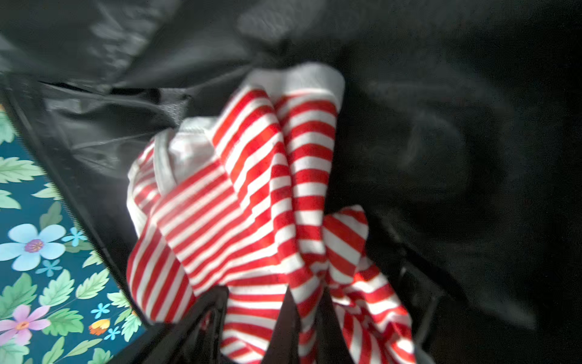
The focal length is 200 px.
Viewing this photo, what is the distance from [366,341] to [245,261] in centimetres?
7.2

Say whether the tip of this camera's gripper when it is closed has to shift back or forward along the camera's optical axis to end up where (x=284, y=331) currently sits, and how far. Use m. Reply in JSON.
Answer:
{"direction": "back", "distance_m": 0.029}

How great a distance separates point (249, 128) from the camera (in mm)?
94

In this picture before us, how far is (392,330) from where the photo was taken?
0.102 meters

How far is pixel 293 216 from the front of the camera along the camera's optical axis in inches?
3.50

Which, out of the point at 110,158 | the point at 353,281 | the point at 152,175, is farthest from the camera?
the point at 110,158

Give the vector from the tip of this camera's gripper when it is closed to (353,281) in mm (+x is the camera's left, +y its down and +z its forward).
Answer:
(-27, 0, 11)

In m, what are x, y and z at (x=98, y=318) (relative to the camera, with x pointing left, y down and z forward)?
(0.512, 0.331, 0.510)

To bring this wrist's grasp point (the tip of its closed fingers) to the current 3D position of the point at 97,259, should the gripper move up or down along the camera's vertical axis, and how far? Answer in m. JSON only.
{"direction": "down", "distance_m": 0.138}

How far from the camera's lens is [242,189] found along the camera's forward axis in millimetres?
108

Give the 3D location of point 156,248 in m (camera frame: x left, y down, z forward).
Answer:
(0.092, 0.043, 0.129)

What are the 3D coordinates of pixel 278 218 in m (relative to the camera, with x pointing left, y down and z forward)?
(0.010, 0.017, 0.087)

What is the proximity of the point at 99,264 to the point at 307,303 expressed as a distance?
673 millimetres

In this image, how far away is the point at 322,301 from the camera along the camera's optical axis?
0.077 metres

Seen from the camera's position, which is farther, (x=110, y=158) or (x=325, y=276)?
(x=110, y=158)

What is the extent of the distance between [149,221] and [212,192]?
0.167ft

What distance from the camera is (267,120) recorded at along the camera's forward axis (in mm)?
89

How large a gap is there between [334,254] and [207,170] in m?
0.085

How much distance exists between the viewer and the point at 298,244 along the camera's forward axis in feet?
0.286

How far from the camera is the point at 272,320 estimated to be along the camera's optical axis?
0.114 m

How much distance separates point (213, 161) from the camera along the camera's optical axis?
0.395 ft

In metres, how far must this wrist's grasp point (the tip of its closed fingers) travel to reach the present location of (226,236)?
0.053

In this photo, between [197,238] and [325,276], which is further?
[197,238]

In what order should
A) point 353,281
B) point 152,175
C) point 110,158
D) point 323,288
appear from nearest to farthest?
point 323,288 → point 353,281 → point 152,175 → point 110,158

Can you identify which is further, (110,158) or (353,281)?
(110,158)

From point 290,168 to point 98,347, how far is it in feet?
2.576
